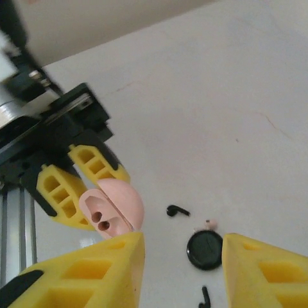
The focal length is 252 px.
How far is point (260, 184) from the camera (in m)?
0.36
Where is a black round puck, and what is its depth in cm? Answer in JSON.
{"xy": [205, 249], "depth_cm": 30.8}
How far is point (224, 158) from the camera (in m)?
0.40
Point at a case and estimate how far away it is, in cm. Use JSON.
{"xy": [112, 212], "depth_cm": 18.0}
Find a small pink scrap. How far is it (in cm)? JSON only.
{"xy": [207, 224], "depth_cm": 33.6}
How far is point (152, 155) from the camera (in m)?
0.42
